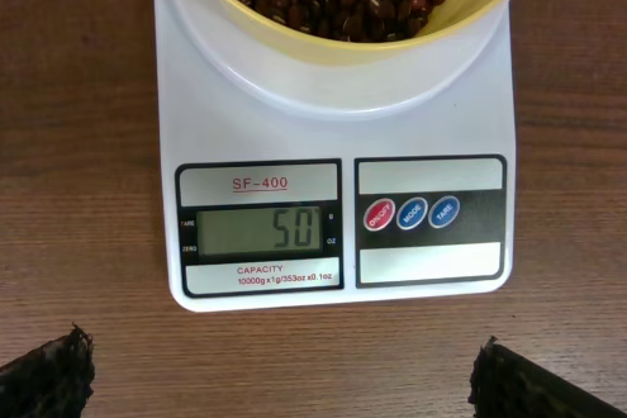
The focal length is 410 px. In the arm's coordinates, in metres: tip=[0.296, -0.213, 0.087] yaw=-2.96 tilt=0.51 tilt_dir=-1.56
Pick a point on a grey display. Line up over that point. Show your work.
Grey display: at (251, 229)
Going straight down, the gripper lands at: (269, 305)
Gap right in the picture ≈ -0.008 m
Gap up in the picture ≈ 0.032 m
Picture right, in the arm's axes = (cos(yaw), sin(yaw)) = (cos(-2.96), sin(-2.96)) = (-0.984, -0.181)
Picture up, in the arm's axes = (-sin(yaw), cos(yaw)) = (0.181, -0.984)
Move = gap right * picture right + gap up * picture up = -0.008 * (-0.984, -0.181) + 0.032 * (0.181, -0.984) = (0.014, -0.030) m
Goal = tip + move = (0.296, -0.213) + (0.014, -0.030) = (0.310, -0.243) m
Length of the move = sqrt(0.014^2 + (-0.030)^2) = 0.033 m
Lined up to begin with (within 0.02 m)? 0.033 >= 0.02, so no
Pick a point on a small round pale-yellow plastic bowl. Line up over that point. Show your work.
Small round pale-yellow plastic bowl: at (295, 39)
Going straight down, the gripper lands at: (269, 305)
Gap right in the picture ≈ 0.003 m
Gap up in the picture ≈ 0.083 m
Picture right, in the arm's axes = (cos(yaw), sin(yaw)) = (cos(-2.96), sin(-2.96)) = (-0.984, -0.181)
Picture up, in the arm's axes = (-sin(yaw), cos(yaw)) = (0.181, -0.984)
Move = gap right * picture right + gap up * picture up = 0.003 * (-0.984, -0.181) + 0.083 * (0.181, -0.984) = (0.012, -0.082) m
Goal = tip + move = (0.296, -0.213) + (0.012, -0.082) = (0.308, -0.295) m
Length of the move = sqrt(0.012^2 + (-0.082)^2) = 0.083 m
Lined up to begin with (within 0.02 m)? 0.083 >= 0.02, so no
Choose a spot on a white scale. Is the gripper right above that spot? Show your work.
White scale: at (337, 167)
Going straight down, the gripper lands at: (269, 305)
Gap right in the picture ≈ 0.027 m
Gap up in the picture ≈ 0.058 m
Picture right, in the arm's axes = (cos(yaw), sin(yaw)) = (cos(-2.96), sin(-2.96)) = (-0.984, -0.181)
Picture up, in the arm's axes = (-sin(yaw), cos(yaw)) = (0.181, -0.984)
Move = gap right * picture right + gap up * picture up = 0.027 * (-0.984, -0.181) + 0.058 * (0.181, -0.984) = (-0.016, -0.062) m
Goal = tip + move = (0.296, -0.213) + (-0.016, -0.062) = (0.280, -0.275) m
Length of the move = sqrt((-0.016)^2 + (-0.062)^2) = 0.064 m
Lined up (within 0.02 m)? 0.064 >= 0.02, so no
